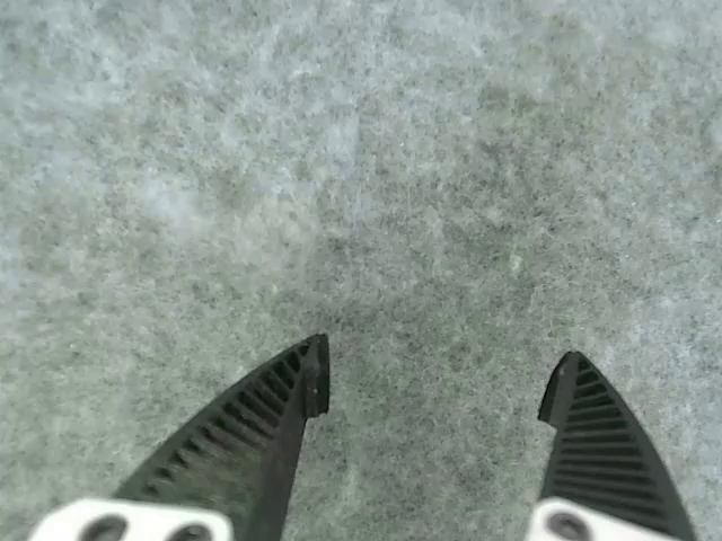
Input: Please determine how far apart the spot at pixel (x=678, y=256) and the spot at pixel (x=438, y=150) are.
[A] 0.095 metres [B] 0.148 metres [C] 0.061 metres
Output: [A]
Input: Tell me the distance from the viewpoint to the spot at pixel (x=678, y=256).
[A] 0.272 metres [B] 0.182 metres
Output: [B]
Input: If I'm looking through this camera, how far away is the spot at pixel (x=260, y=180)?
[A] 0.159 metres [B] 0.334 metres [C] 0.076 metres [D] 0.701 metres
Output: [A]
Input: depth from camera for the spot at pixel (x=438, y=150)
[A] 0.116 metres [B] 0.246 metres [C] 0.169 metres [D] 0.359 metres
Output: [C]
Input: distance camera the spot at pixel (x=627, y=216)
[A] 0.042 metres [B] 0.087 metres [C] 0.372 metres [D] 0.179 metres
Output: [D]
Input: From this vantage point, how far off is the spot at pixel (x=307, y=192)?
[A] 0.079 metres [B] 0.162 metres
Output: [B]
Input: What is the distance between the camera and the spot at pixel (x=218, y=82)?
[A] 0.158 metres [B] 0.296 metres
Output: [A]
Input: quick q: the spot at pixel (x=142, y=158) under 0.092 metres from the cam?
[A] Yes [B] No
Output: [B]
